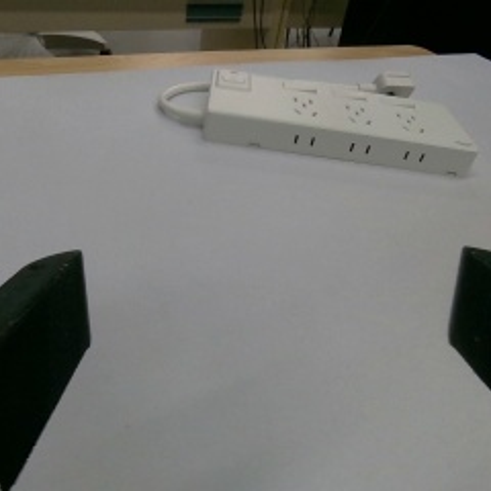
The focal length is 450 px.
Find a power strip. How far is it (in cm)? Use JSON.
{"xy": [340, 127], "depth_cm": 33.4}
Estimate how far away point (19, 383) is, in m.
0.07
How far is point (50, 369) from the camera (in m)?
0.08
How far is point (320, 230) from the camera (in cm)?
27.9
